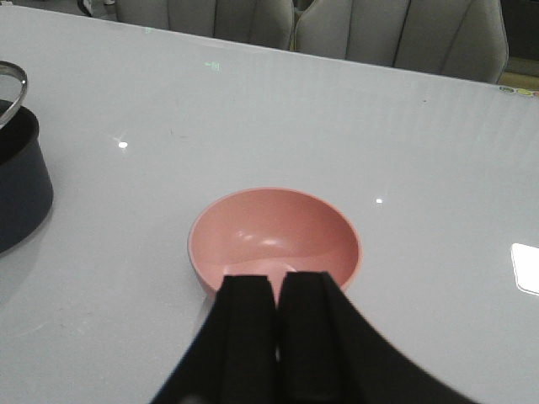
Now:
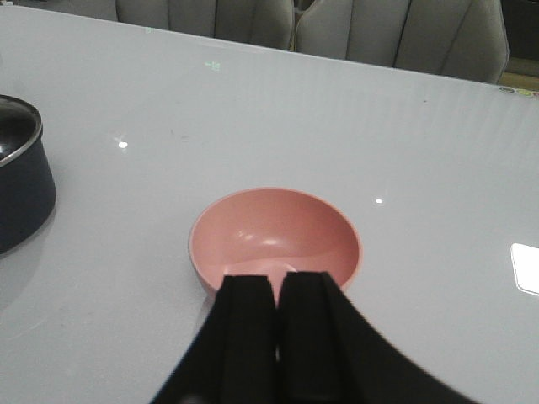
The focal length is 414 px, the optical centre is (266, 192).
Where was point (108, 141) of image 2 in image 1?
[107, 141]
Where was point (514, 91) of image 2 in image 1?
[514, 91]
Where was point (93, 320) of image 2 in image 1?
[92, 320]
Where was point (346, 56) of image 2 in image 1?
[346, 56]
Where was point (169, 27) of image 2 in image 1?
[169, 27]
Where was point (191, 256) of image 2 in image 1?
[190, 256]
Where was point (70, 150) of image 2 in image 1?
[69, 150]
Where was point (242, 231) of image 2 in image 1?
[241, 231]
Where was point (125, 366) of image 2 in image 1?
[124, 367]
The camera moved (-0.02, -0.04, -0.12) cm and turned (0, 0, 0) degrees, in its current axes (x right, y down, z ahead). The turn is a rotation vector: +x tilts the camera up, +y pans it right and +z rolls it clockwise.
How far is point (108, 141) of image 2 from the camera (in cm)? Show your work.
Match in image 1: (107, 141)
Lens distortion: small
Without the rotation = (107, 141) rotated by (0, 0, 0) degrees = (107, 141)
Parallax in x = 107 - 108 = -1 px, too small to triangulate
Depth ≈ 54.2 cm
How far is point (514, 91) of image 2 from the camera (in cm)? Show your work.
Match in image 1: (514, 91)
Lens distortion: small
Without the rotation = (514, 91) rotated by (0, 0, 0) degrees = (514, 91)
Parallax in x = 514 - 514 = 0 px, too small to triangulate
Depth ≈ 76.2 cm
